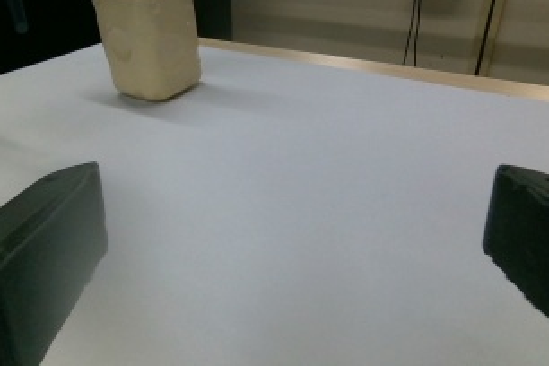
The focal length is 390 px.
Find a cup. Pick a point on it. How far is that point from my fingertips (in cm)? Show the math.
Where the fingertips would meet: at (288, 173), depth: about 11.2 cm
Cup: at (148, 38), depth: about 37.6 cm
Ahead = object depth - fingertip depth = 37.6 - 11.2 = 26.4 cm
Right of the fingertips: about -11.5 cm
Down from the fingertips: about -11.4 cm
Total distance = sqrt(ahead^2 + right^2 + down^2) = sqrt(26.4^2 + (-11.5)^2 + (-11.4)^2) = 31.0 cm
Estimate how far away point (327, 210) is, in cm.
24.9
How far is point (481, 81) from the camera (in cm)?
46.4
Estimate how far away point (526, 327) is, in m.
0.17
